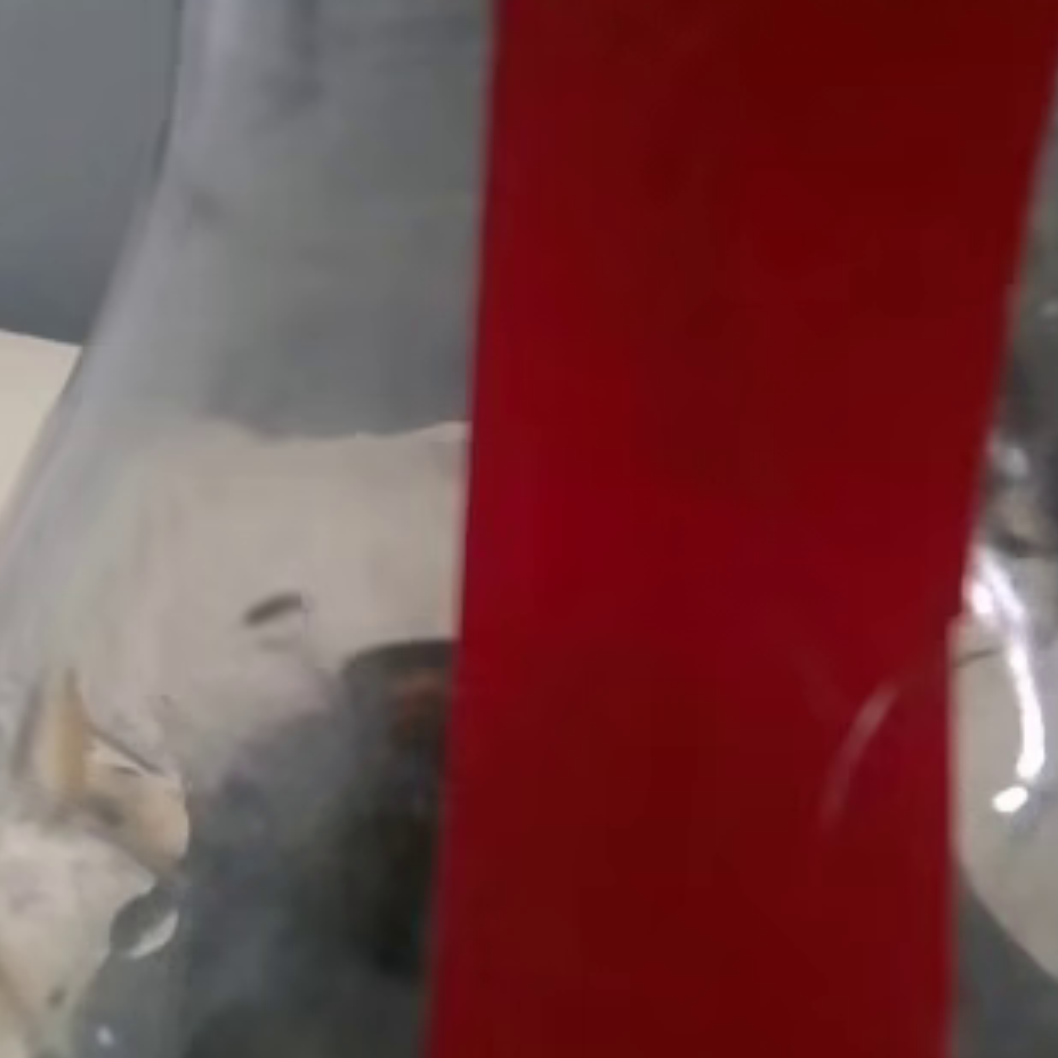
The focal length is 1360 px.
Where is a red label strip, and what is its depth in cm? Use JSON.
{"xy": [737, 652], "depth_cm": 8.4}
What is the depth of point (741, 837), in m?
0.08
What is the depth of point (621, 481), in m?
0.09
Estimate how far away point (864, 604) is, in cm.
8.6
